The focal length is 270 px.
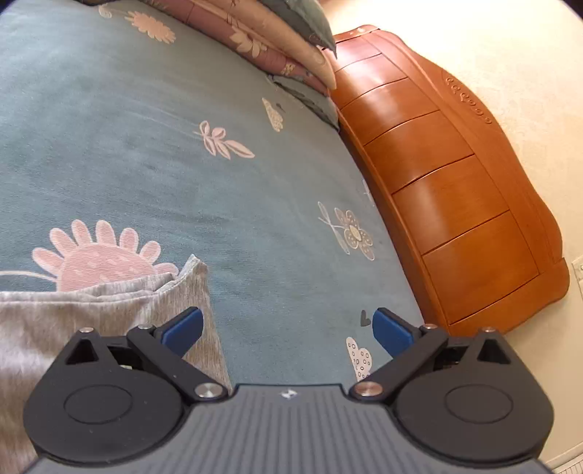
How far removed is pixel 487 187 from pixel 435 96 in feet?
1.58

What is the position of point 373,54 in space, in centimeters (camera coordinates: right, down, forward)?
(44.6, -100.7, 111.7)

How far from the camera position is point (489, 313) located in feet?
2.19

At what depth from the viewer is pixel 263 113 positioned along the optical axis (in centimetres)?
58.9

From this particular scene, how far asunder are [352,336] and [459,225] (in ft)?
2.04

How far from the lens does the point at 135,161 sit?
26.1 cm

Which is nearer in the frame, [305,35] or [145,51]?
[145,51]

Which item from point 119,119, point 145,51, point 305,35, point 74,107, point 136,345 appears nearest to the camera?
point 136,345

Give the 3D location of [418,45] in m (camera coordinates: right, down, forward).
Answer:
(0.706, -1.088, 1.040)

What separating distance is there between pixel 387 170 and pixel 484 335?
985mm

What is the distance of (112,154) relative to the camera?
239 millimetres

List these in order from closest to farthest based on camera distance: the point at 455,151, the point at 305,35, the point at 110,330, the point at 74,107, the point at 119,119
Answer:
the point at 110,330
the point at 74,107
the point at 119,119
the point at 305,35
the point at 455,151

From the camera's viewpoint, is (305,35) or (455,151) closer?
(305,35)

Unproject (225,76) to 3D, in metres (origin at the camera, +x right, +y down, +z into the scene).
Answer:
(-0.152, -0.408, 0.547)

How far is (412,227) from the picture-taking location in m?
0.87

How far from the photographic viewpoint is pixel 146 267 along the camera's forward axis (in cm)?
22.2

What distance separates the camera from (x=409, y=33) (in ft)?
3.54

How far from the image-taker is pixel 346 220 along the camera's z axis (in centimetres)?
65.9

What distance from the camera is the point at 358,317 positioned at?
474mm

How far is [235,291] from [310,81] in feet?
3.08

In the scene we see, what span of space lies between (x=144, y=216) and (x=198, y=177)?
0.11 metres

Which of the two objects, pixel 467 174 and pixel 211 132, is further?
pixel 467 174

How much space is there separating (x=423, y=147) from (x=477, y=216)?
335 millimetres
